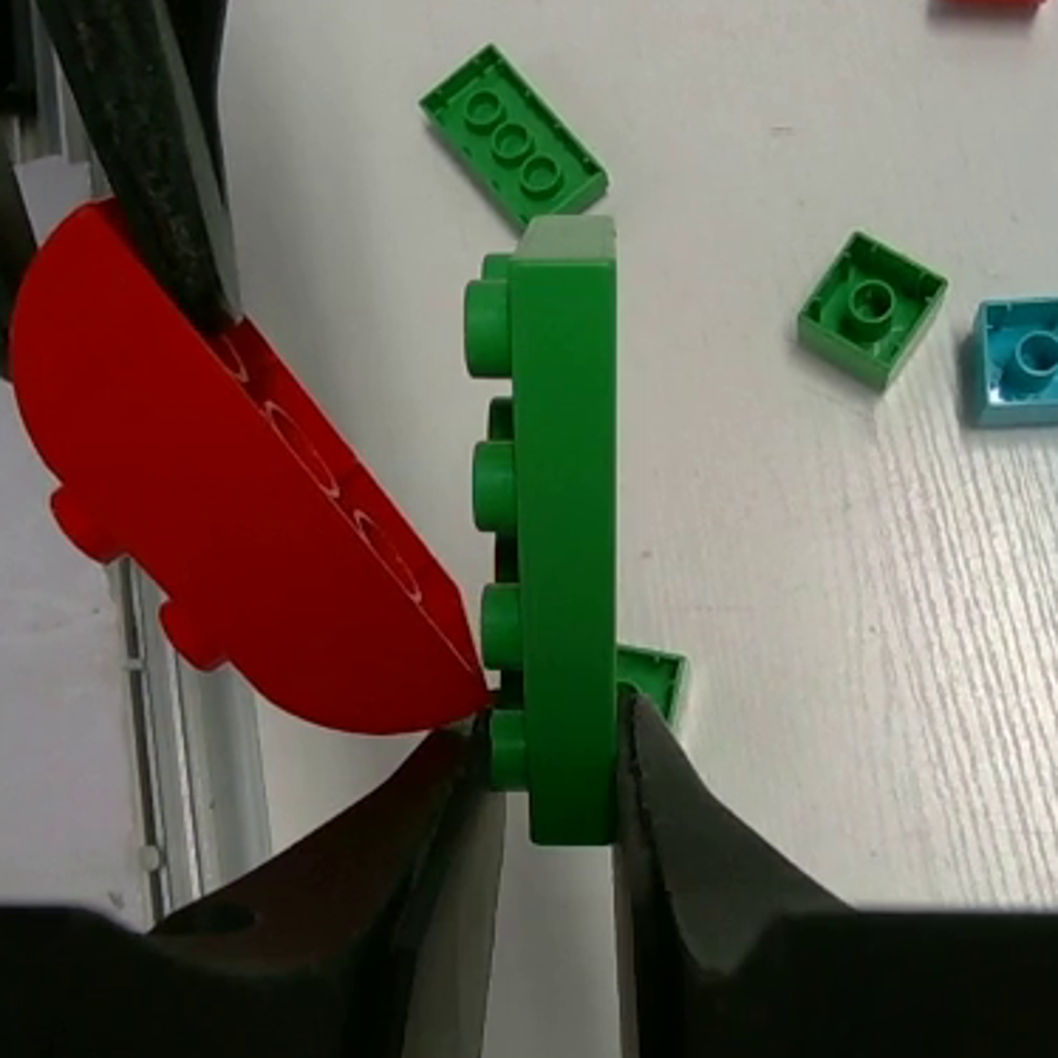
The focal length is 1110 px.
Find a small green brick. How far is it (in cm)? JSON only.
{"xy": [869, 312], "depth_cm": 33.4}
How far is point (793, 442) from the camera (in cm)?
34.1
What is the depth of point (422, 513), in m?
0.36
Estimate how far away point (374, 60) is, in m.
0.39
